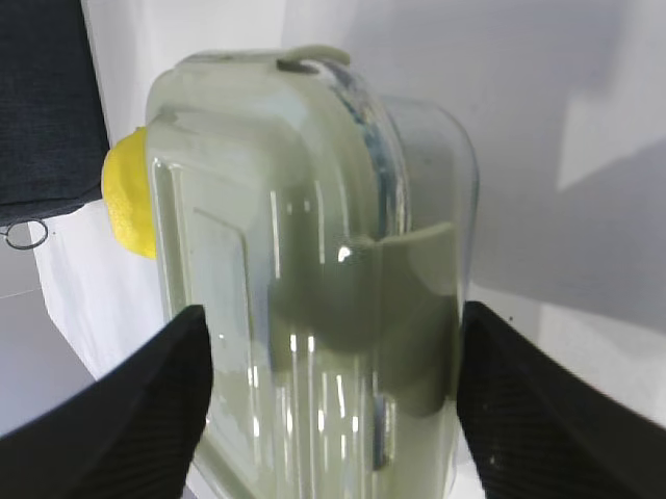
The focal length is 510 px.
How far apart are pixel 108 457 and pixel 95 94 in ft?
1.235

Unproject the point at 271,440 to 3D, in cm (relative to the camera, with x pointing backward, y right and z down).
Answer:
(-13.0, -1.6, 5.3)

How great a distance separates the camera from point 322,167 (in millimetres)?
97

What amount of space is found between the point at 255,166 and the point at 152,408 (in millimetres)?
49

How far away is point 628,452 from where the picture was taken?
64mm

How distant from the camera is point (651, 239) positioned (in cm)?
11.0

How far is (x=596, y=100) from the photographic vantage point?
113 millimetres

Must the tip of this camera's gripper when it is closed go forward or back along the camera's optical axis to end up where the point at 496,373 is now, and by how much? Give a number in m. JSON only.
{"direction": "back", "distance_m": 0.028}

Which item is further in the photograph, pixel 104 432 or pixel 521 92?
pixel 521 92

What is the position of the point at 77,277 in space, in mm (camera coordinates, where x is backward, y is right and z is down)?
(-607, -304, 55)

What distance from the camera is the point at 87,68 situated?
1.252ft

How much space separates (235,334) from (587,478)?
9.1 centimetres

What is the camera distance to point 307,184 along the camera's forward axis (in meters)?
0.098

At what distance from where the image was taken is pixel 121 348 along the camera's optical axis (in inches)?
20.37

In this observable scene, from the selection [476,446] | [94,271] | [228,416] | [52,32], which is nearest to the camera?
[476,446]

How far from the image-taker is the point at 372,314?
9.8 centimetres

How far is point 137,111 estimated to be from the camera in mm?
335

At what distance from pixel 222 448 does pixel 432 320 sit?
0.312 ft

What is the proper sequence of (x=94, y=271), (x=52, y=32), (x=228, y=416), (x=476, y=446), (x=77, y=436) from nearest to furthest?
(x=77, y=436) → (x=476, y=446) → (x=228, y=416) → (x=52, y=32) → (x=94, y=271)

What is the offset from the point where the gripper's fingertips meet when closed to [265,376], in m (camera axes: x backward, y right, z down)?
(-0.002, -0.016, 0.010)

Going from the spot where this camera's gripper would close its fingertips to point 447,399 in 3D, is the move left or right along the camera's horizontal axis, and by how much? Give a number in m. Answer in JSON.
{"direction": "right", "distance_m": 0.027}

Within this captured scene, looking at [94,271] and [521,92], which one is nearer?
[521,92]

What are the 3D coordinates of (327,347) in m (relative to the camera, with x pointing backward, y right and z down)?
(-0.104, -0.002, 0.024)

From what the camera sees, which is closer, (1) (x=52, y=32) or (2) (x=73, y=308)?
(1) (x=52, y=32)

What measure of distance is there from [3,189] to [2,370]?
84.5 cm

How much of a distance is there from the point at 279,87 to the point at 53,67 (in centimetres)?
33.3

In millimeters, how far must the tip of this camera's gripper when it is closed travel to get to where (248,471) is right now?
58
